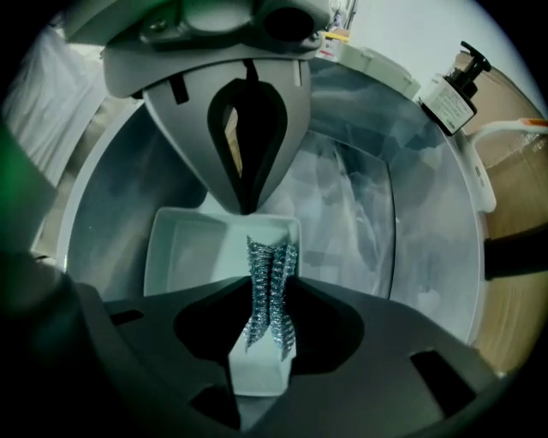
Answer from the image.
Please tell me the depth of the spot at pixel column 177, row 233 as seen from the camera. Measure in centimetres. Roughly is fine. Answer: 15 centimetres from the camera.
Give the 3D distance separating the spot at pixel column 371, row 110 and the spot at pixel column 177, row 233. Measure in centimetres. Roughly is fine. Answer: roughly 33 centimetres
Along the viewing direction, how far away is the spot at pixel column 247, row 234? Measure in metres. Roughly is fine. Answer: Roughly 0.15 metres from the viewpoint.
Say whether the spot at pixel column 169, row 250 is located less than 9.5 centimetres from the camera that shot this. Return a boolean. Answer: false
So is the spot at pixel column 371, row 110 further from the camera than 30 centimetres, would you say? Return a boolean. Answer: false
